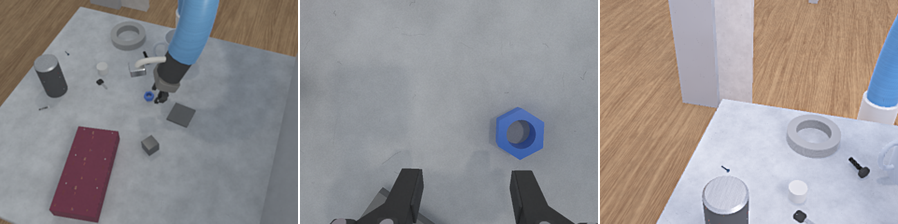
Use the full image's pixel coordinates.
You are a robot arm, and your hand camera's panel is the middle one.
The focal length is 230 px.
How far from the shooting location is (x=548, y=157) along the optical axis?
0.475 ft

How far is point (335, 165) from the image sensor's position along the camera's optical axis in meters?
0.157

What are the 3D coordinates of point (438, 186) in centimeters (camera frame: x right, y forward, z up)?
(-0.6, 15.3, -4.7)

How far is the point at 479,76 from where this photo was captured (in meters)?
0.144

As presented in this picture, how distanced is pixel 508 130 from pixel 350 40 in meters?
0.113

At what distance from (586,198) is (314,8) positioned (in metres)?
0.208

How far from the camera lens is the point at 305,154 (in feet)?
0.519

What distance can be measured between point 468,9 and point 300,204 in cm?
16.3

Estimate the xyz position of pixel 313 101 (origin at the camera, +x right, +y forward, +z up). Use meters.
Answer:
(-0.085, 0.154, 0.007)

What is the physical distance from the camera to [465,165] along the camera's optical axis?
150 millimetres

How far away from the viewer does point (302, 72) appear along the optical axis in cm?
15.3

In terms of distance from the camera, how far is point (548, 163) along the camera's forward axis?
0.145m

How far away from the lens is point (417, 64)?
14.6 centimetres
